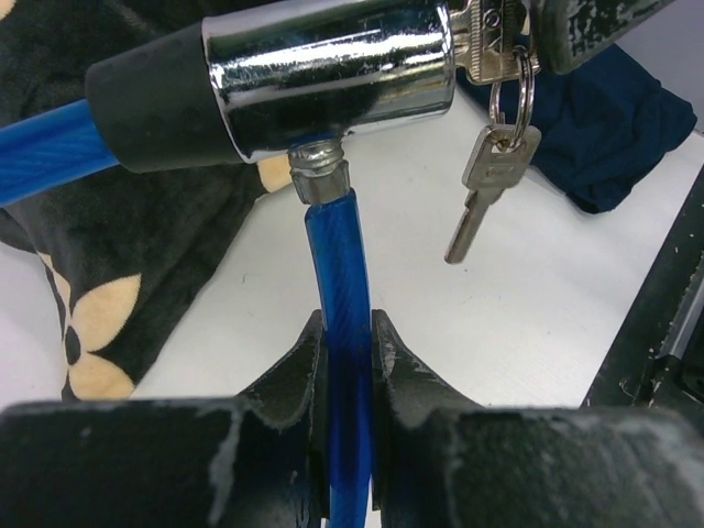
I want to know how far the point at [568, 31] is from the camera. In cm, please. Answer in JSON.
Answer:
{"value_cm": 7.0}
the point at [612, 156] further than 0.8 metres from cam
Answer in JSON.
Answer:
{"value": false}
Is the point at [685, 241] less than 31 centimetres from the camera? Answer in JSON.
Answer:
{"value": false}
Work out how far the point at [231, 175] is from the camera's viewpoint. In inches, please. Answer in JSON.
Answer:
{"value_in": 14.8}
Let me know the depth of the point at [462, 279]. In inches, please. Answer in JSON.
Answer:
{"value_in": 16.5}
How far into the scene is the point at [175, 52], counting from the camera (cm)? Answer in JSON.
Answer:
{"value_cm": 6.6}
